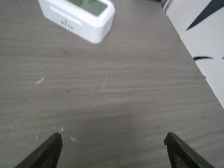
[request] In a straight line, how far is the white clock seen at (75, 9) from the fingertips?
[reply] 0.193 meters
